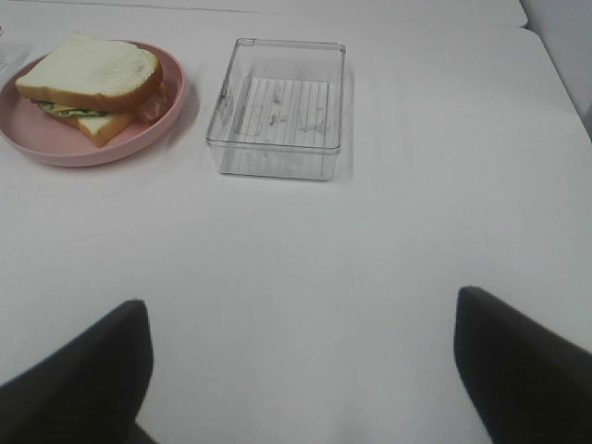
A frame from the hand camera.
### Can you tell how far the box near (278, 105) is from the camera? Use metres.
0.553 metres

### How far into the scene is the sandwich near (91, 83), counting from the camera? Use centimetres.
48.9 centimetres

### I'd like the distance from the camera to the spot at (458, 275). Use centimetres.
40.3 centimetres

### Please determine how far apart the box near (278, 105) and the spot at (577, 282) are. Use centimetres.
35.5 centimetres

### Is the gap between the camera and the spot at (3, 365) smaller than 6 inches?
nope

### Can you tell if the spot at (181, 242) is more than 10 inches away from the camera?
yep

